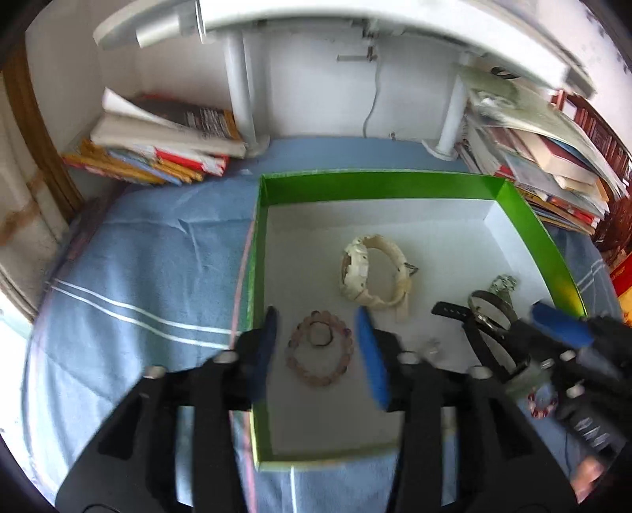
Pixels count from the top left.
From where the picture was taken, the spot at [249, 354] is about 8.1 centimetres away.
The distance from the camera to the spot at [164, 167] is 28.0 centimetres.
In this photo, of the spot at [486, 218] and the spot at [340, 191], the more distant one is the spot at [486, 218].
Measured point to point, the spot at [289, 262] and the spot at [453, 341] are 16.6 centimetres apart.
A string stretched from the spot at [164, 167] to the spot at [171, 219] would measure 8.4 centimetres.
The depth of the spot at [171, 219] is 26.8 centimetres.
